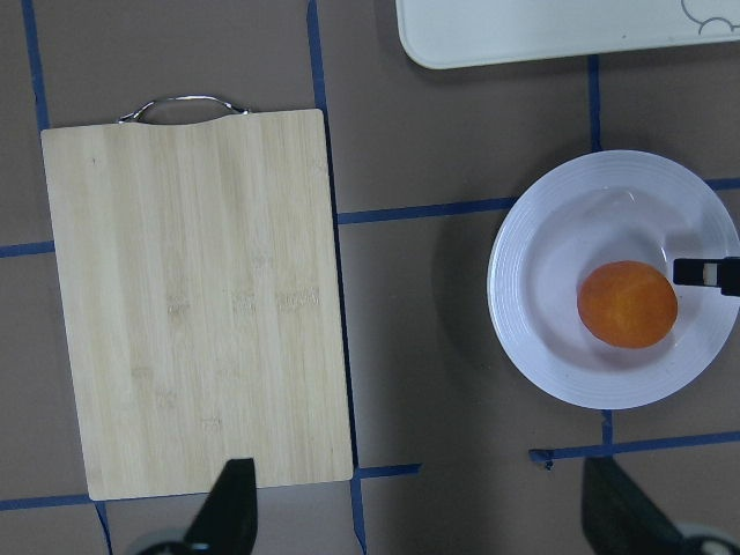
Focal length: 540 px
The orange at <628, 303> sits 32.4 cm from the gripper's fingertips.
